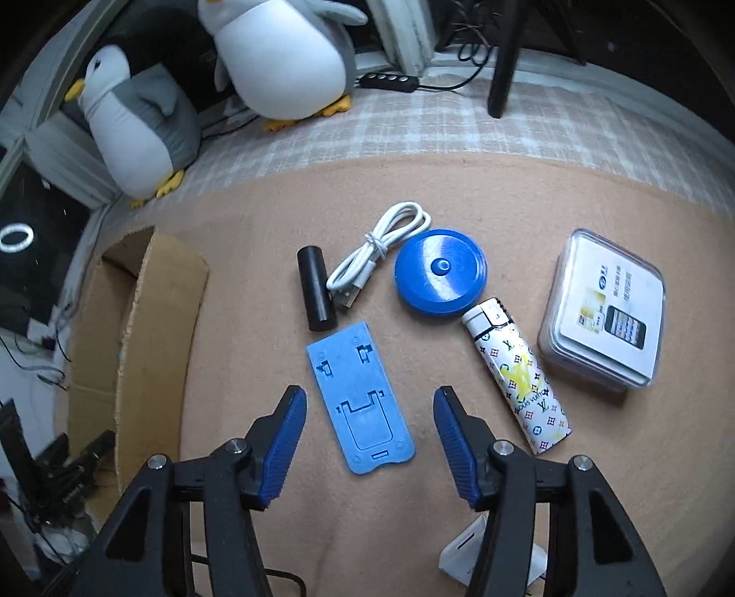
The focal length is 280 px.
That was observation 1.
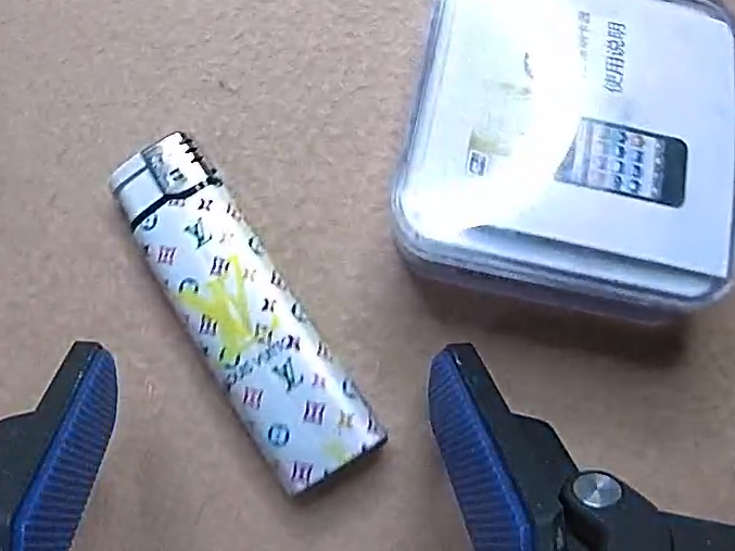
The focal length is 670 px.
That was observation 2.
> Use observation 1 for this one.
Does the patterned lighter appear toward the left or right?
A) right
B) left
A)
